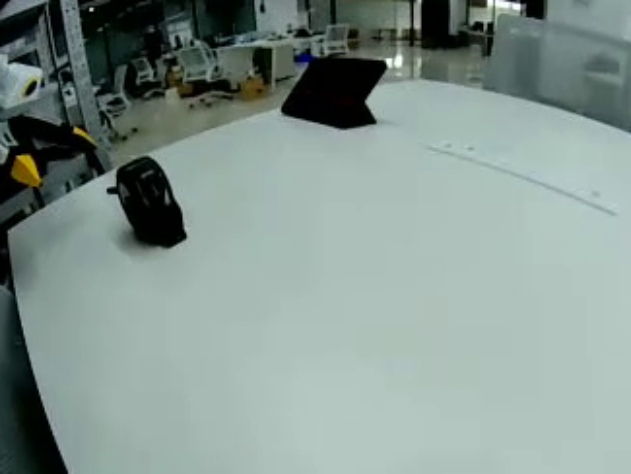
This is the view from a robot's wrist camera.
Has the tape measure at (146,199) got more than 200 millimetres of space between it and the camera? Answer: yes
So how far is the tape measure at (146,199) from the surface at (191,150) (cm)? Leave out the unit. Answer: 31.4
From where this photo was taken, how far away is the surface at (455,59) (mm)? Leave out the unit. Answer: 4683
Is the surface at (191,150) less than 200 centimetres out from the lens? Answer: yes
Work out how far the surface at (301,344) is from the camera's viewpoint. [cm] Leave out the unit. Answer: 27.3
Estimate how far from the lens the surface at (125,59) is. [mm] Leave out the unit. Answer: 4992
